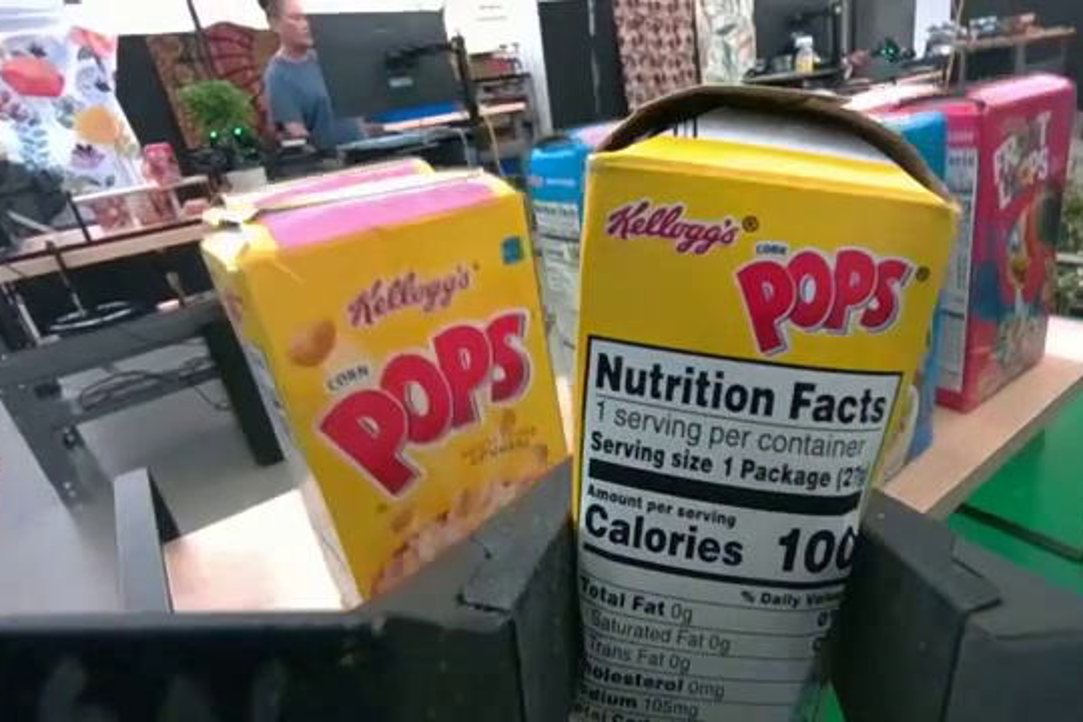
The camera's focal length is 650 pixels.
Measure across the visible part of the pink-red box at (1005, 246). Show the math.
Physical size ≈ 12.4 cm
Opposite edges: (994, 83), (1014, 376)
Apparent size = √((1014 − 994)² + (376 − 83)²) = 294 px
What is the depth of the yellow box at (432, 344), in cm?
16.4
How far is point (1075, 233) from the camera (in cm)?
42.2
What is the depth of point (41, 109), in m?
3.243
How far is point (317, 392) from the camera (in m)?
0.152
